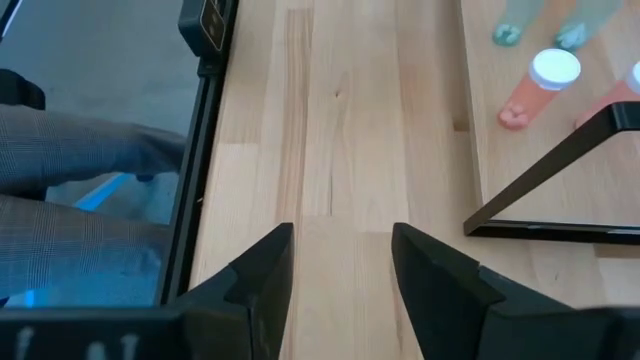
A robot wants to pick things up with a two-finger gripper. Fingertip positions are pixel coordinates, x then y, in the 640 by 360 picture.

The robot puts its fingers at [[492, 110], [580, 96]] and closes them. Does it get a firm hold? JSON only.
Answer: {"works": true}

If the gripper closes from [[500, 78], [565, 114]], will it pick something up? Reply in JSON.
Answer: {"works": true}

